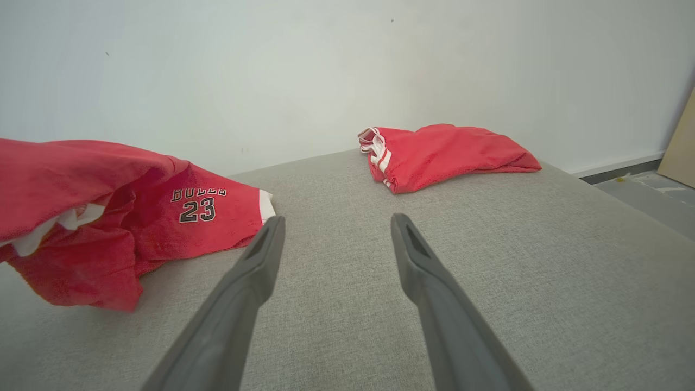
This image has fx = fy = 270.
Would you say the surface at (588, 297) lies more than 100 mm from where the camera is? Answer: Yep
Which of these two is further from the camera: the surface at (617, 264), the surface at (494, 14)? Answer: The surface at (494, 14)
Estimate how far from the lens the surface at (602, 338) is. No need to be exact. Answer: 160 mm
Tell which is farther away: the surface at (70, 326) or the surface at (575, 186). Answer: The surface at (575, 186)
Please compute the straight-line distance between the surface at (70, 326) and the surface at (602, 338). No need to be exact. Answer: 408 mm
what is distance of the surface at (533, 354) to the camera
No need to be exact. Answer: 161 mm
